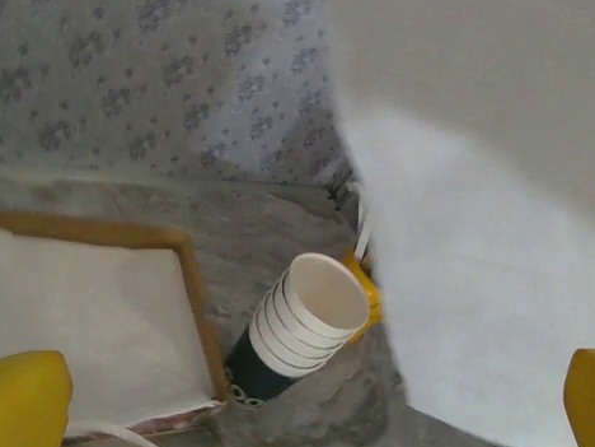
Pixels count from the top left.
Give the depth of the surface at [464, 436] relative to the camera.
Around 0.703 m.
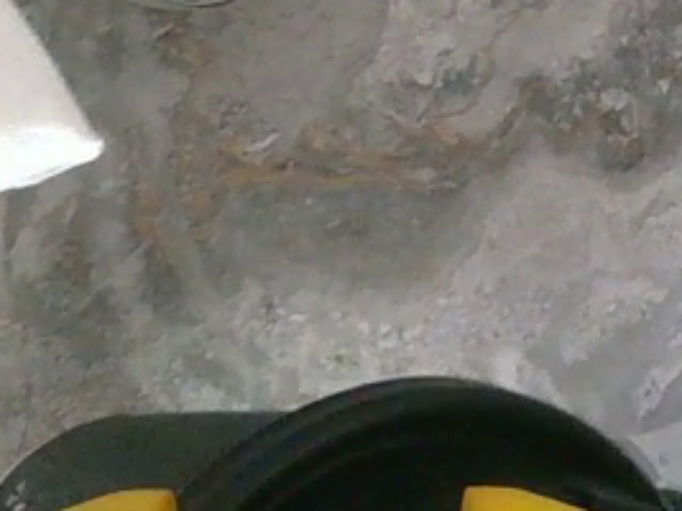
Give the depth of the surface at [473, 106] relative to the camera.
Around 0.268 m.
